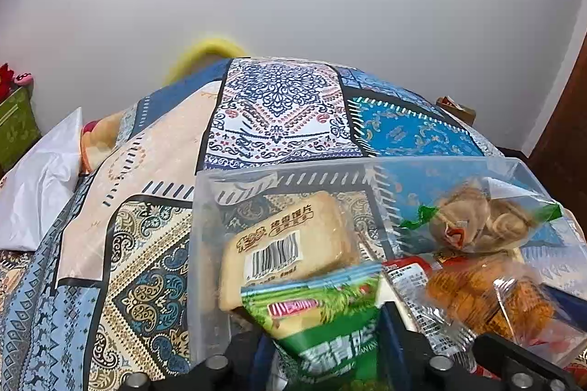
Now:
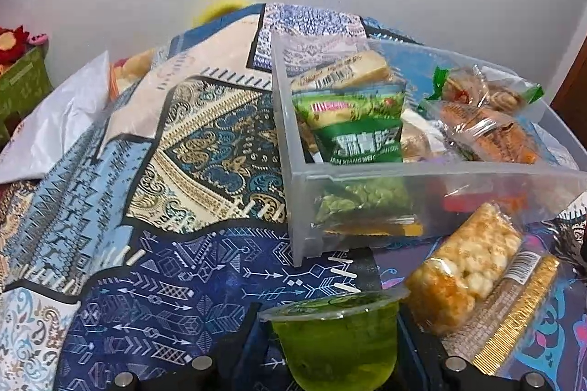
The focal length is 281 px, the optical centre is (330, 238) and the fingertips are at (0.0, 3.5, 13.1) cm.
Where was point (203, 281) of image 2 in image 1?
out of view
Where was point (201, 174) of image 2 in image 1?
[151, 343]
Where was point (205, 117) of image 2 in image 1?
[151, 254]
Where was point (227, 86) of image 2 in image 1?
[174, 205]
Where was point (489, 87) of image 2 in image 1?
[491, 207]
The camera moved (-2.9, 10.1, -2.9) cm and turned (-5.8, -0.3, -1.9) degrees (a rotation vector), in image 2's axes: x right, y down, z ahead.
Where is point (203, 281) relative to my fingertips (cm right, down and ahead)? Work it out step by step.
Match in image 1: out of view, so can't triangulate
Estimated depth ≈ 14.3 cm
Right of the camera ≈ -7.1 cm
Down from the camera ≈ 2.4 cm
Offset = (right, down, depth) − fingertips = (-7.1, 2.4, 14.3) − (0.0, 3.5, 13.1) = (-7.1, -1.1, 1.2) cm
Would the fingertips close on that exact spot? no
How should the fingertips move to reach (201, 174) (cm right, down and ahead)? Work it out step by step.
Match in image 1: (151, 343)
Lens distortion: too large to triangulate
Estimated depth ≈ 19.1 cm
Right of the camera ≈ -9.6 cm
Down from the camera ≈ -4.8 cm
Offset = (right, down, depth) − fingertips = (-9.6, -4.8, 19.1) − (0.0, 3.5, 13.1) = (-9.6, -8.3, 6.0) cm
Would the fingertips close on that exact spot? no
